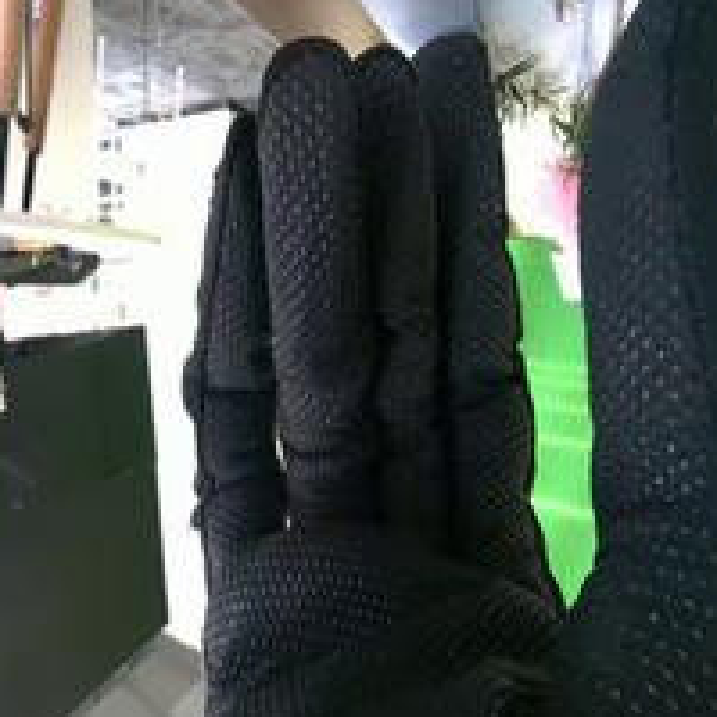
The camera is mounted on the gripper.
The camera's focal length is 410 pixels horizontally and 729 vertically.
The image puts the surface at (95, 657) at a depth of 60.6 cm.
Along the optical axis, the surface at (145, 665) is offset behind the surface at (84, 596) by 150.9 cm.
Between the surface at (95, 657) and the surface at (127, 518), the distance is 12.0 cm.
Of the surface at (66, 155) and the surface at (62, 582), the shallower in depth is the surface at (62, 582).
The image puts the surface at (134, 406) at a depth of 67.3 cm.
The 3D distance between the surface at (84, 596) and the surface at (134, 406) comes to 17.3 cm.
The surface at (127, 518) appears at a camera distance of 65.5 cm.
